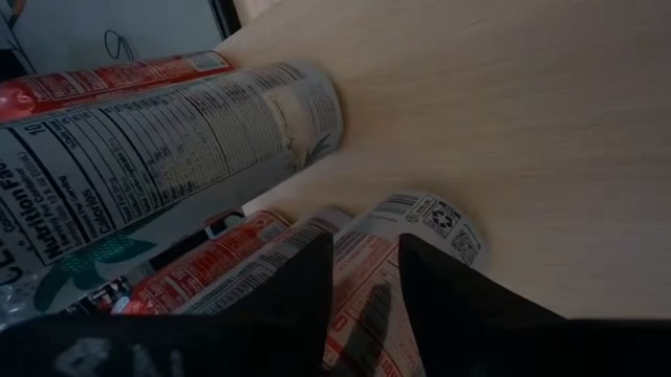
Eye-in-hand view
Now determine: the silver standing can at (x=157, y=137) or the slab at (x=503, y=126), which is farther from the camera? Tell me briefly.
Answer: My answer is the slab.
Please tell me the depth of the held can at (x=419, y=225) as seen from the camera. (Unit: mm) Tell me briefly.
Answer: Estimated at 137 millimetres.
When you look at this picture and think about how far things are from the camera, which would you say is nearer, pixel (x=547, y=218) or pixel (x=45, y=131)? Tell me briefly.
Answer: Pixel (x=45, y=131), it seems.
